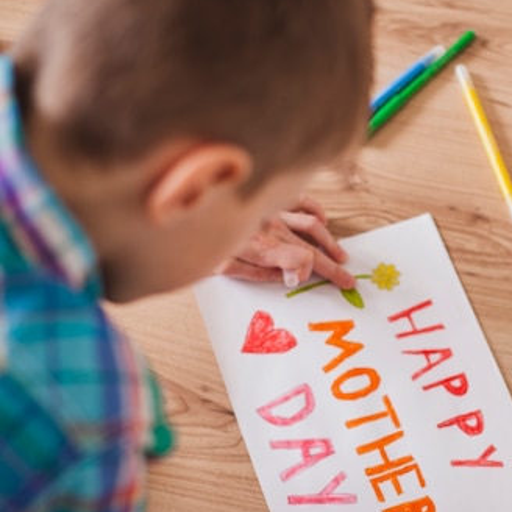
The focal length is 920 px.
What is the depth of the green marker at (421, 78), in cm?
87.2
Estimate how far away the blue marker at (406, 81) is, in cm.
86.5
